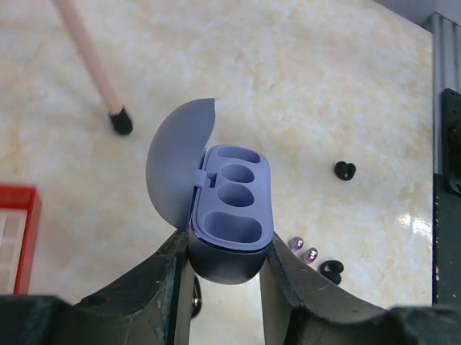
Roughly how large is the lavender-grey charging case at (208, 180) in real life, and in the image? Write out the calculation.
Physical size ≈ 5.8 cm
Edges: (168, 116), (262, 265)
Size in the image = √((262 − 168)² + (265 − 116)²) = 176 px
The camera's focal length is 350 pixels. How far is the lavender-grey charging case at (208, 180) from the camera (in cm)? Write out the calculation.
Depth = focal length × physical size ÷ size in the image = 350 × 5.8 ÷ 176 = 11.5 cm
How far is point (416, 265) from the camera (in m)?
0.391
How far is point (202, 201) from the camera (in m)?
0.114
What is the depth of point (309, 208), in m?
0.381
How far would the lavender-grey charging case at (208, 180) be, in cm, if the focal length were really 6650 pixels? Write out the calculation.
Depth = focal length × physical size ÷ size in the image = 6650 × 5.8 ÷ 176 = 219.1 cm
